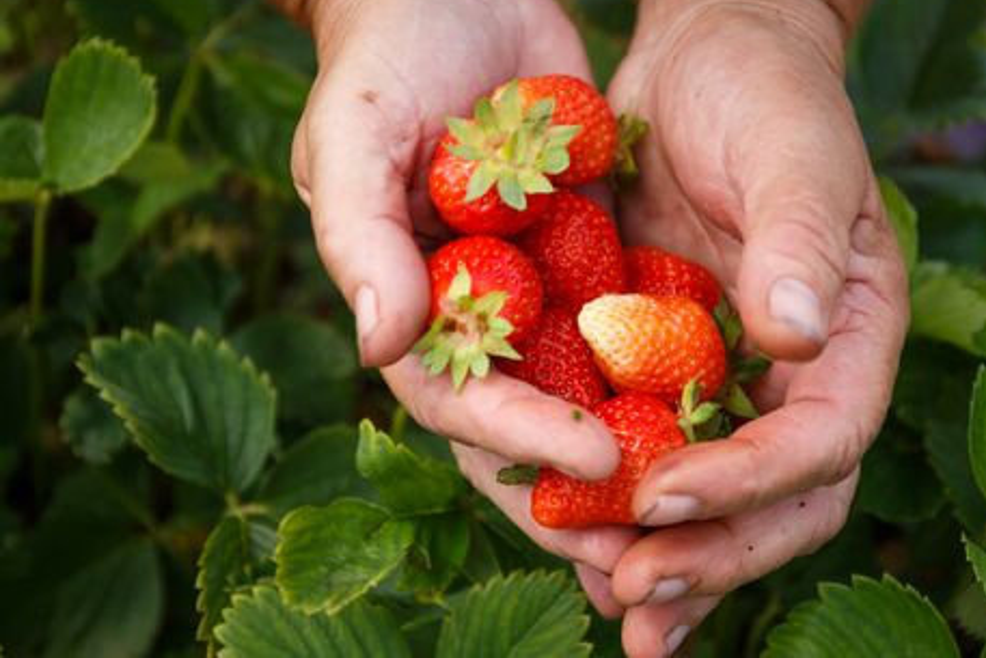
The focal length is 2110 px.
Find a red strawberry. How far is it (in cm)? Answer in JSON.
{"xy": [615, 490], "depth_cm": 48.7}
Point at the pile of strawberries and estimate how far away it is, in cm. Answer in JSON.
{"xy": [572, 292], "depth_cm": 53.7}
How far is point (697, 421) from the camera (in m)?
0.492
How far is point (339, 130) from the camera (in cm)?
51.7
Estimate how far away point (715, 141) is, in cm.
54.2
